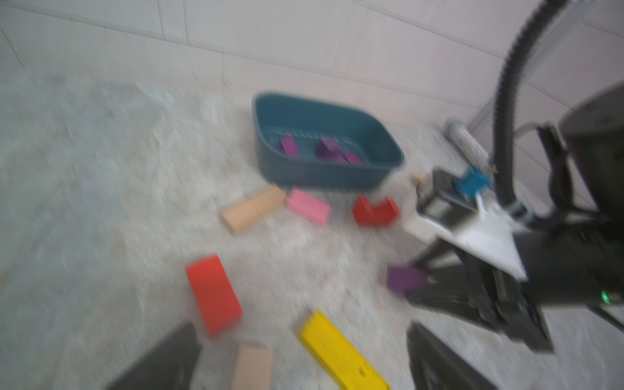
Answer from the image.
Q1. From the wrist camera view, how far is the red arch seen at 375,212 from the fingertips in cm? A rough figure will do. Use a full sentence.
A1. The red arch seen at 375,212 lies roughly 26 cm from the fingertips.

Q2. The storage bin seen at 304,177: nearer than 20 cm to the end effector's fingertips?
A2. nope

